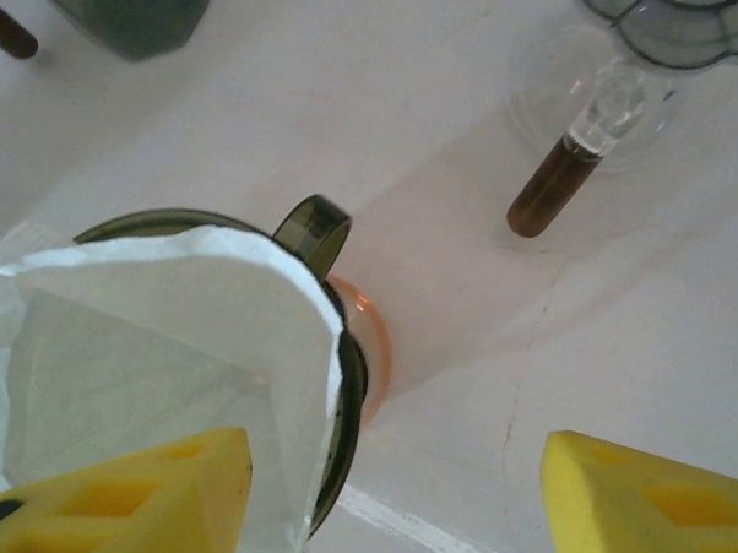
<question>How far away along the pointing direction is the orange cup near <376, 347> from the gripper fingertips?</question>
<answer>6.7in</answer>
<question>How far away along the pointing direction is the coffee filter near <148, 342> from the gripper fingertips?</question>
<answer>2.6in</answer>
<question>Sideways, where's the coffee filter near <148, 342> compared to the fingertips?</question>
<answer>3.3in to the left</answer>
<question>left/right distance from the fingertips to the orange cup near <376, 347></question>
<answer>0.4in to the left</answer>
